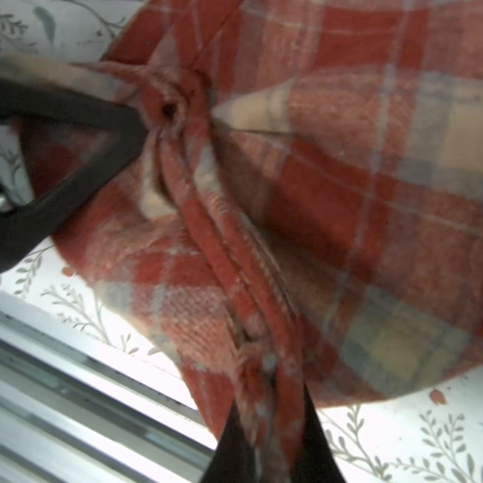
**Question:** Give the vertical distance between the gripper's pointing direction and the plaid cloth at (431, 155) in the hand-mounted camera view. [m] Round it.
**Answer:** up 0.07 m

**Question:** need to line the fingers up with the plaid cloth, which way, left or right?
**Answer:** right

**Question:** What advance is still needed to bring the fingertips level with the plaid cloth, in m? Round it.
**Answer:** 0.05 m

